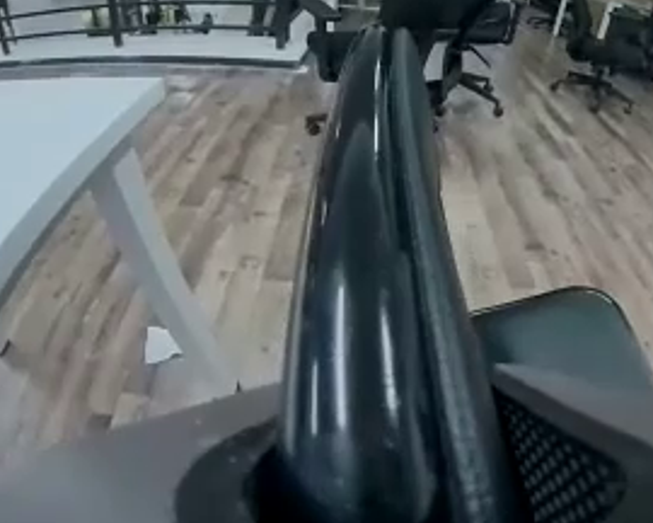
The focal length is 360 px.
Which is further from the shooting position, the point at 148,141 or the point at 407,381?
the point at 148,141

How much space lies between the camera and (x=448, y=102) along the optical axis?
2.053 meters

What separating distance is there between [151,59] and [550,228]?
288.2 cm

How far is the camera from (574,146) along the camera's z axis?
171.8cm

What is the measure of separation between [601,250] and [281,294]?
3.983ft

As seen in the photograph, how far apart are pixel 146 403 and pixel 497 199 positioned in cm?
142.5

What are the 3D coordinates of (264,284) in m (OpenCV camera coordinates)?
(-0.195, 0.074, 1.200)

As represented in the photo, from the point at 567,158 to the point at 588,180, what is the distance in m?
0.202

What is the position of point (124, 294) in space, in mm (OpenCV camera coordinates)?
(-653, 119, 1189)

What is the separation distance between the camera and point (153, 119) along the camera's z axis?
1.921 m

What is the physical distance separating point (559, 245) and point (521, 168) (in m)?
0.534

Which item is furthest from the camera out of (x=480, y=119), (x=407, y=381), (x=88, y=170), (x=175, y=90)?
(x=175, y=90)

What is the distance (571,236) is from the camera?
4.125 feet

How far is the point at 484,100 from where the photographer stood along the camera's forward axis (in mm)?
2104

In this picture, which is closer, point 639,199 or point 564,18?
point 639,199

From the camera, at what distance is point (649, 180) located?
1.497 m

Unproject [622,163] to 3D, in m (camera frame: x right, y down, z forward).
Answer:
(1.699, -0.517, 1.614)

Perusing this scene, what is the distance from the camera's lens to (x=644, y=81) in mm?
2724

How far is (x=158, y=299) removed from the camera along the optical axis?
615 millimetres

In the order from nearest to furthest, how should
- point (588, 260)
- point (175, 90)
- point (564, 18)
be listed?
point (588, 260) → point (175, 90) → point (564, 18)

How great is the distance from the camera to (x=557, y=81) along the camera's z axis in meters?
2.326

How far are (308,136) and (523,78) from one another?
2.023 meters

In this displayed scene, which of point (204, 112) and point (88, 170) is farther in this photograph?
point (204, 112)
